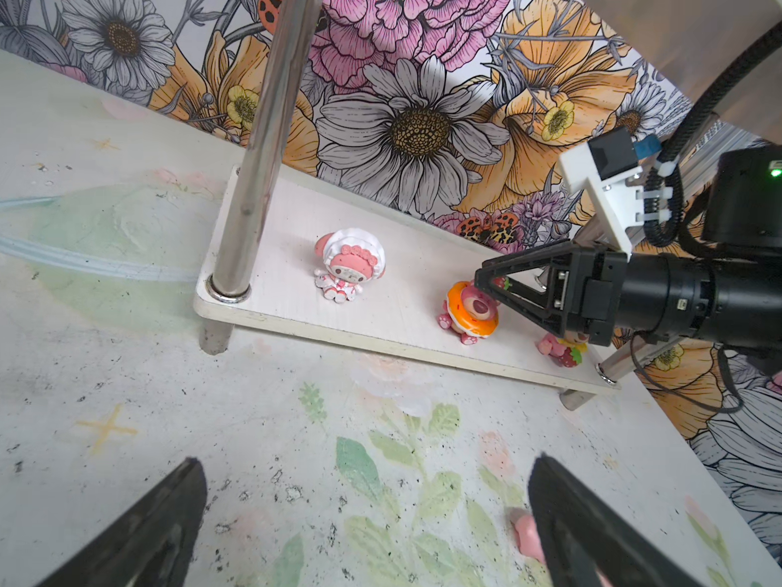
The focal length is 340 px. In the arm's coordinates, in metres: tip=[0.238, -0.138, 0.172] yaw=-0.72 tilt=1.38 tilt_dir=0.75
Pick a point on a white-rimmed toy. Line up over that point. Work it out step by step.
White-rimmed toy: at (349, 267)
Where the gripper would land: below the picture
Gap right in the picture ≈ 0.011 m
Gap up in the picture ≈ 0.169 m
Picture right, in the arm's axes = (cos(yaw), sin(yaw)) = (cos(-0.72), sin(-0.72)) = (0.752, -0.659)
Picture up, in the arm's axes = (-sin(yaw), cos(yaw)) = (0.659, 0.752)
Move = gap right * picture right + gap up * picture up = 0.011 * (0.752, -0.659) + 0.169 * (0.659, 0.752) = (0.120, 0.120) m
Goal = tip + move = (0.238, -0.138) + (0.120, 0.120) = (0.358, -0.018) m
Length of the move = sqrt(0.120^2 + 0.120^2) = 0.170 m
Lined up before the move (within 0.02 m)? 0.170 >= 0.02, so no
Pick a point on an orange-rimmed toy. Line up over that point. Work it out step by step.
Orange-rimmed toy: at (471, 310)
Where the gripper would land: below the picture
Gap right in the picture ≈ 0.135 m
Gap up in the picture ≈ 0.185 m
Picture right, in the arm's axes = (cos(yaw), sin(yaw)) = (cos(-0.72), sin(-0.72)) = (0.752, -0.659)
Picture up, in the arm's axes = (-sin(yaw), cos(yaw)) = (0.659, 0.752)
Move = gap right * picture right + gap up * picture up = 0.135 * (0.752, -0.659) + 0.185 * (0.659, 0.752) = (0.223, 0.050) m
Goal = tip + move = (0.238, -0.138) + (0.223, 0.050) = (0.461, -0.088) m
Length of the move = sqrt(0.223^2 + 0.050^2) = 0.229 m
Lined up before the move (within 0.02 m)? 0.229 >= 0.02, so no
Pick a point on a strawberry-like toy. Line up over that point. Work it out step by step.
Strawberry-like toy: at (562, 349)
Where the gripper would land: below the picture
Gap right in the picture ≈ 0.279 m
Gap up in the picture ≈ 0.208 m
Picture right, in the arm's axes = (cos(yaw), sin(yaw)) = (cos(-0.72), sin(-0.72)) = (0.752, -0.659)
Picture up, in the arm's axes = (-sin(yaw), cos(yaw)) = (0.659, 0.752)
Move = gap right * picture right + gap up * picture up = 0.279 * (0.752, -0.659) + 0.208 * (0.659, 0.752) = (0.347, -0.027) m
Goal = tip + move = (0.238, -0.138) + (0.347, -0.027) = (0.585, -0.165) m
Length of the move = sqrt(0.347^2 + (-0.027)^2) = 0.348 m
Lined up before the move (within 0.02 m)? 0.348 >= 0.02, so no
